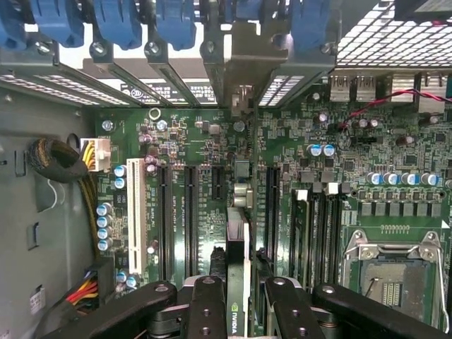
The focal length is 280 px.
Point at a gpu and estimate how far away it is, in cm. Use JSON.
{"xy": [236, 283], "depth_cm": 12.8}
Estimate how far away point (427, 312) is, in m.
0.215
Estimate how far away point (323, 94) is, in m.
0.195
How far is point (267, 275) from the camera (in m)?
0.120
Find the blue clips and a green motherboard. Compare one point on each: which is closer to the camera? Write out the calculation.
Blue clips: pixel (116, 25), depth ≈ 8.7 cm
Green motherboard: pixel (198, 152), depth ≈ 21.2 cm
Compare the depths: 8.7 < 21.2
Closer to the camera: blue clips
